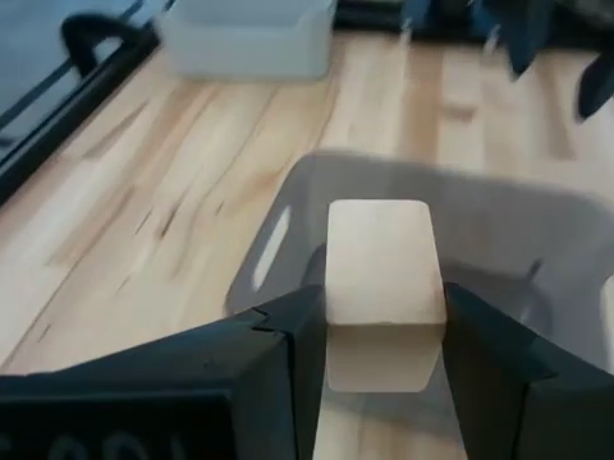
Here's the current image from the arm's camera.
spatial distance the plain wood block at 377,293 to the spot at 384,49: 0.488 m
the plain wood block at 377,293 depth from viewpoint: 0.101 m
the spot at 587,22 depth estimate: 0.247 m
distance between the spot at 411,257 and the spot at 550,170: 0.330 m
